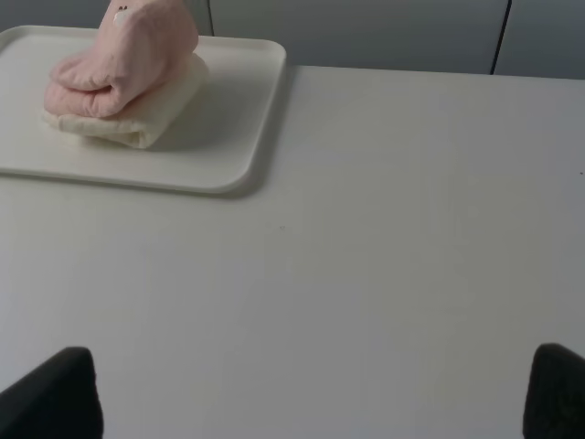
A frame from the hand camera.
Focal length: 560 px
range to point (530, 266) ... 45.4 cm
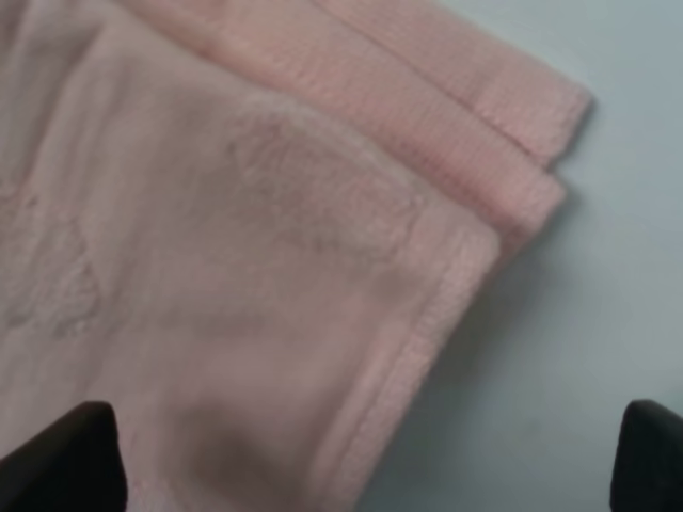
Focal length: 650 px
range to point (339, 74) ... 12.9 cm
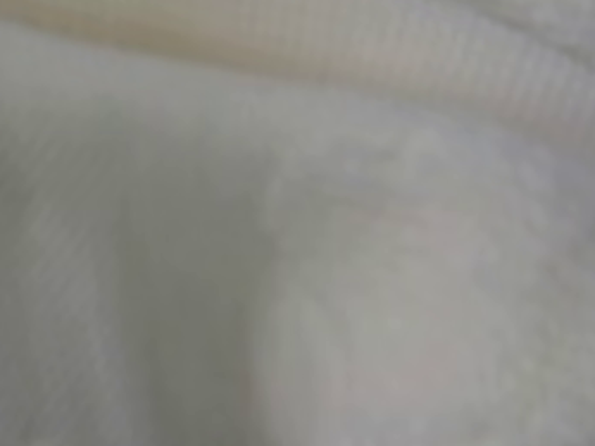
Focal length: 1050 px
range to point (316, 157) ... 10.5 cm
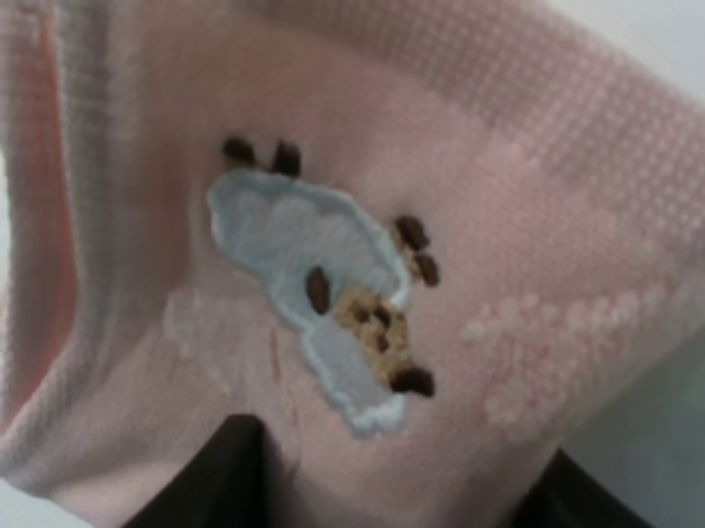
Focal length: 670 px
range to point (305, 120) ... 8.2 cm
